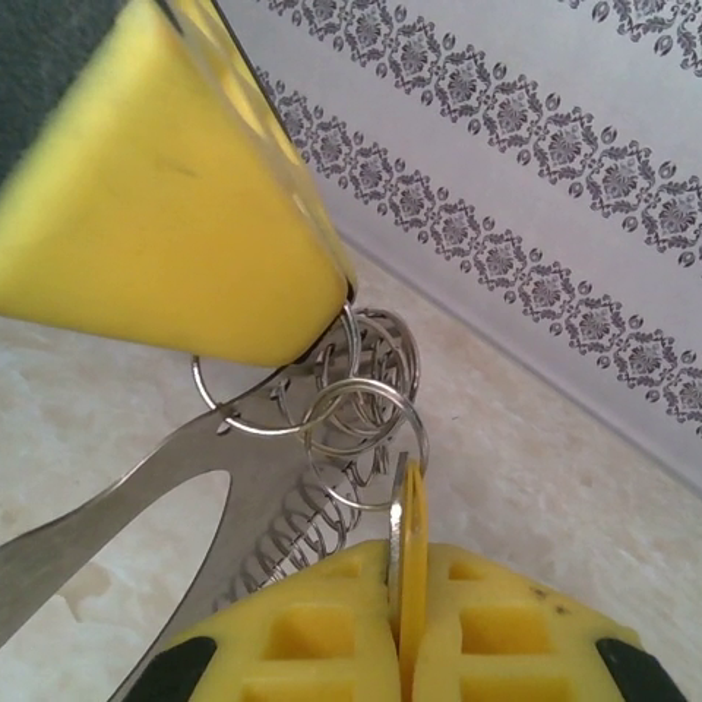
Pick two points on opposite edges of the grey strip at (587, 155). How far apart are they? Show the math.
Actual size: about 6.3 cm
Opposite edges: (566, 189), (605, 128)
Size in pixels = sqrt((605 - 566)^2 + (189 - 128)^2) = 72 px
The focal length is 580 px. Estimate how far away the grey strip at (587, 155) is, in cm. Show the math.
Depth = focal length * actual size / size in pixels = 580 * 6.3 / 72 = 50.8 cm
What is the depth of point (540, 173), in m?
0.556
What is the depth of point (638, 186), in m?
0.517
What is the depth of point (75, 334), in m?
0.432
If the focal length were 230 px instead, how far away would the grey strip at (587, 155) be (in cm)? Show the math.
Depth = focal length * actual size / size in pixels = 230 * 6.3 / 72 = 20.1 cm
